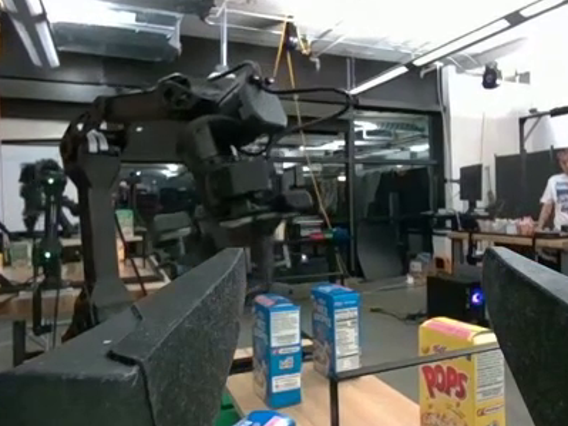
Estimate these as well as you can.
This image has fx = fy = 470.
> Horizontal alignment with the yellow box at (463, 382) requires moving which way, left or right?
Right.
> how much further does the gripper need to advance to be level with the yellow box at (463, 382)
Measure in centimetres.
24.6 cm.
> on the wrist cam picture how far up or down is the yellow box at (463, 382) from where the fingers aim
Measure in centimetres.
Down: 26.1 cm.
